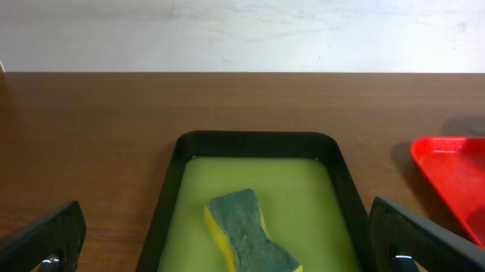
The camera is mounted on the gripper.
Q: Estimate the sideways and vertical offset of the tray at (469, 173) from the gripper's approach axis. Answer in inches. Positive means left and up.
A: (-11.4, -5.7)
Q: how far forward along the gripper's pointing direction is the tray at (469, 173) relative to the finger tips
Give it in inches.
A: 8.1
